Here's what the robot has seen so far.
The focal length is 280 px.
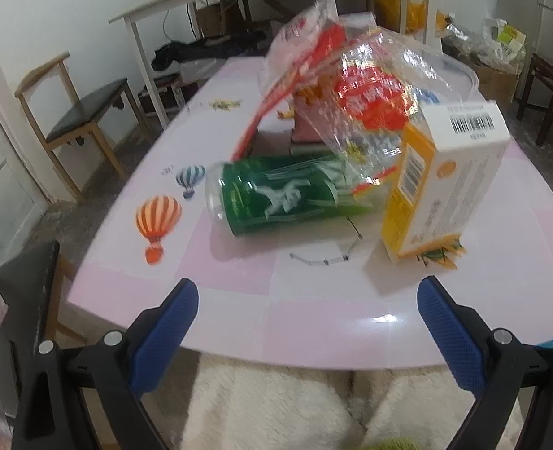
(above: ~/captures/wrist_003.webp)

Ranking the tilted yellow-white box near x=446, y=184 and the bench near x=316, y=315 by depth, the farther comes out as the bench.
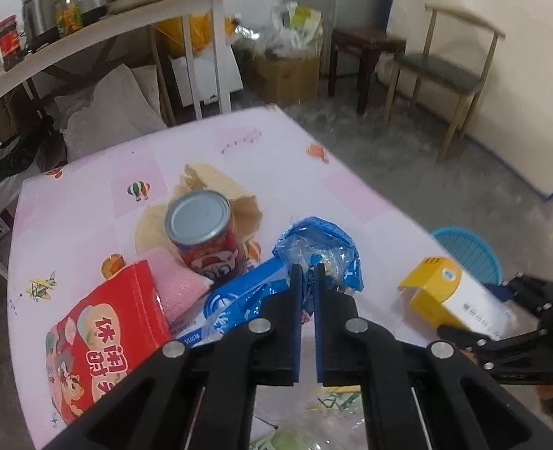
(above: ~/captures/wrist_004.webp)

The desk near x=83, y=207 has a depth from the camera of 0.39 m.
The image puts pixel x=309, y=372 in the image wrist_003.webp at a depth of 0.20 m.
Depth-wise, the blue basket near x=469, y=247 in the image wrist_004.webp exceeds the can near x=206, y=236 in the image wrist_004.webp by 0.41 m.
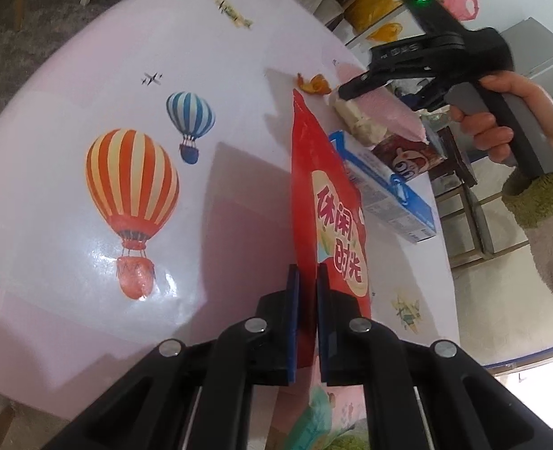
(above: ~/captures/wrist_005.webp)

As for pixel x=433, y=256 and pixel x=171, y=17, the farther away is pixel x=433, y=256.
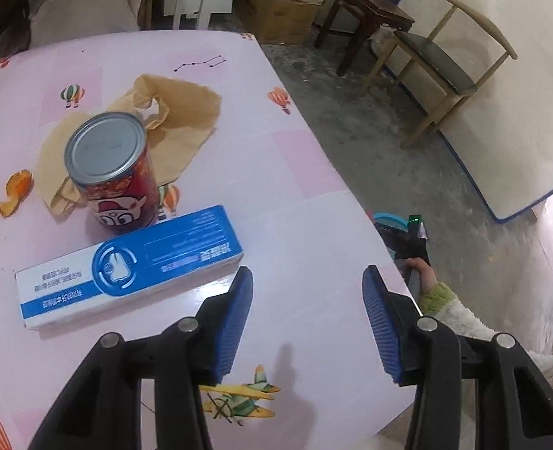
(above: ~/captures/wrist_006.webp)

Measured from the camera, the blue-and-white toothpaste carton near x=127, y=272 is 0.18 m away.
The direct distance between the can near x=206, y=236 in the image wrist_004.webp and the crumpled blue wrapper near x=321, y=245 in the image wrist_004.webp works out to 0.12 m.
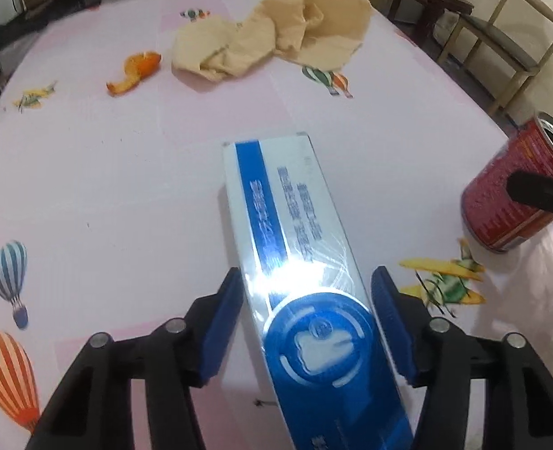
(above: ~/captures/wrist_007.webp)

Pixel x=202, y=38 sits 0.21 m from the camera.
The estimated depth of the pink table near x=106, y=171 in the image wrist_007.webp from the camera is 0.16 m.
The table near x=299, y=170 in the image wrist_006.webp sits 0.31 m from the camera.
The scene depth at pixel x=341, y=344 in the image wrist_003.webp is 0.18 m.
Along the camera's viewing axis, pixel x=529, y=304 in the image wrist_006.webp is 1.02 m out.
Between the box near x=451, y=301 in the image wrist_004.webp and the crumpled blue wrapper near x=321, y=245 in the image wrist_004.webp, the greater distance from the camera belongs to the box.
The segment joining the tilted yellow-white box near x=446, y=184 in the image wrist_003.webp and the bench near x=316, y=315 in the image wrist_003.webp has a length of 0.13 m.
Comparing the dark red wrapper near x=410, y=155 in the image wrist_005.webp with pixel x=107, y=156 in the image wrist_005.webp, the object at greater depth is the dark red wrapper near x=410, y=155 in the image wrist_005.webp.
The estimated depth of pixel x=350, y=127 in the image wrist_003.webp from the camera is 0.21 m.
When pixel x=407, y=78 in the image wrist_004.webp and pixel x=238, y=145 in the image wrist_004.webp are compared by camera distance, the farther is pixel x=407, y=78 in the image wrist_004.webp.
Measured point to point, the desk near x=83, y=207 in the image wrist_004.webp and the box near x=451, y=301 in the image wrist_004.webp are 0.53 m apart.
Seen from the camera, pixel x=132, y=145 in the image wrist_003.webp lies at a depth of 1.47 m.
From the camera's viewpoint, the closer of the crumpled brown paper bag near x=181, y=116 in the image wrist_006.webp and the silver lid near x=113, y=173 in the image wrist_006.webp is the silver lid.
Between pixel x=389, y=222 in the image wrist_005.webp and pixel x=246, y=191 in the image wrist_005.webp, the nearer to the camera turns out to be pixel x=246, y=191 in the image wrist_005.webp.
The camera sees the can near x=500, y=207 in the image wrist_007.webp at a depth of 0.13 m.
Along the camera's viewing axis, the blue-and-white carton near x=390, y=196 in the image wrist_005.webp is 0.28 m out.
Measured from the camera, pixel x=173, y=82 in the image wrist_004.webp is 1.32 m away.
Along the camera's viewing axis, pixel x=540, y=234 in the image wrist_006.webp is 1.36 m out.
